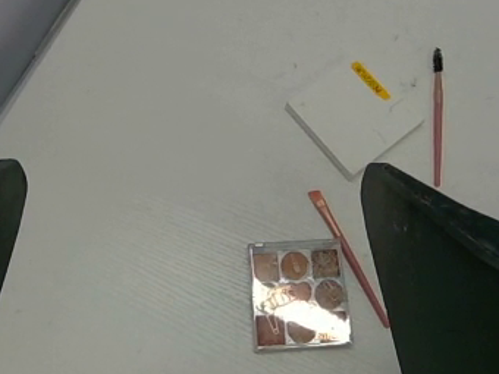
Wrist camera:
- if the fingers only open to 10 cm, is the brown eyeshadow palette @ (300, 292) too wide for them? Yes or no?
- no
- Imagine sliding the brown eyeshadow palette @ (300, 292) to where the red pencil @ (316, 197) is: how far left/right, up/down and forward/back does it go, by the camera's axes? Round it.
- right 2 cm, up 6 cm, forward 3 cm
